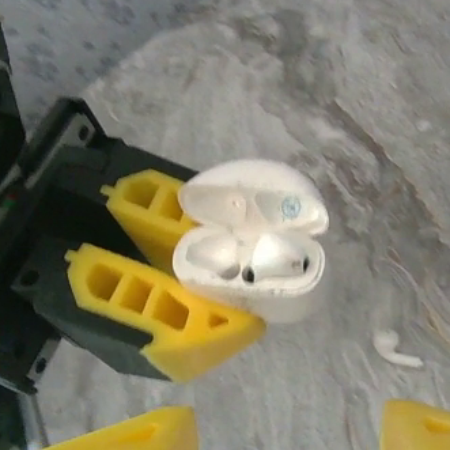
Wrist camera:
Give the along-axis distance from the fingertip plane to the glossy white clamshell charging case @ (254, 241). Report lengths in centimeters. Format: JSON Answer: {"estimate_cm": 7.5}
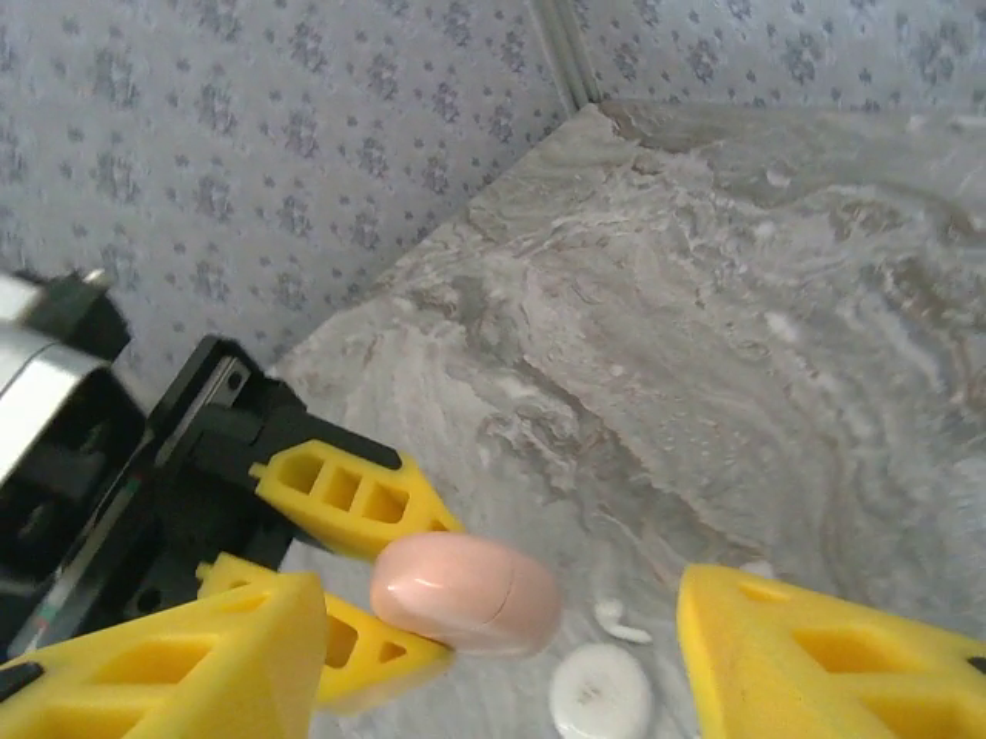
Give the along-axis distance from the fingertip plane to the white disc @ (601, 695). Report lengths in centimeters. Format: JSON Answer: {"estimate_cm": 11.8}
